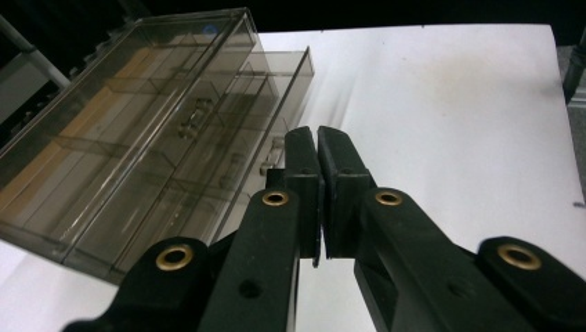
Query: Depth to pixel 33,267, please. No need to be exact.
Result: 28 cm
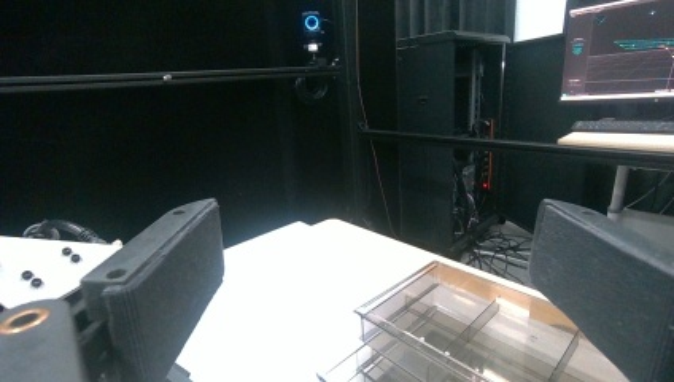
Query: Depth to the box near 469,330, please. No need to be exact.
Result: 32 cm
